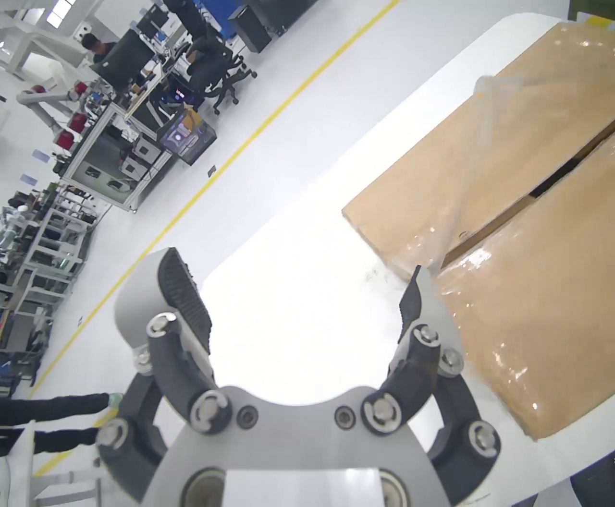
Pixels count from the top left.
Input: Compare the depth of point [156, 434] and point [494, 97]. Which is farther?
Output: point [494, 97]
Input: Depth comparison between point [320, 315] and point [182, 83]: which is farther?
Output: point [182, 83]
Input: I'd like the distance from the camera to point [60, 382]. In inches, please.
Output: 97.8
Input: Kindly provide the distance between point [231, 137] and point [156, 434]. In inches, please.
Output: 106.7
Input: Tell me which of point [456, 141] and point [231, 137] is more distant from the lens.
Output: point [231, 137]
